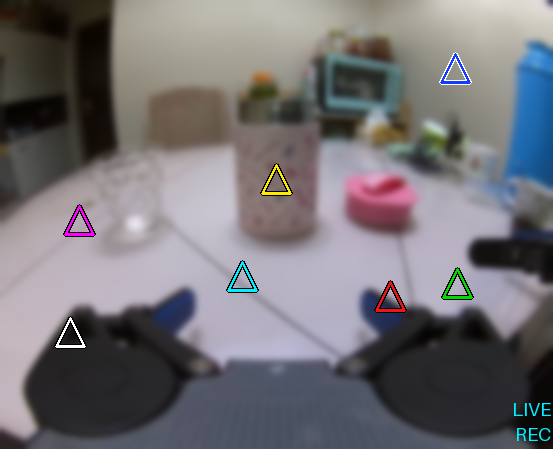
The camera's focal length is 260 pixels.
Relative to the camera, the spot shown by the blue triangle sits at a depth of 78 cm.
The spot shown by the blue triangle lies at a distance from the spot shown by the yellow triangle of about 116 cm.
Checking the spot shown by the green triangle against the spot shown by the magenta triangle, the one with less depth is the spot shown by the green triangle.
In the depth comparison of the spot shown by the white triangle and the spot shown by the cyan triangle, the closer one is the spot shown by the white triangle.
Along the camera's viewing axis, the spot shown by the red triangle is 18 cm out.
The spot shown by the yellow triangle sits 22 cm from the camera.
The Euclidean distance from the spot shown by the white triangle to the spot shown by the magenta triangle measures 30 cm.
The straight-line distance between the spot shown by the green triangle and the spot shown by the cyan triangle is 19 cm.
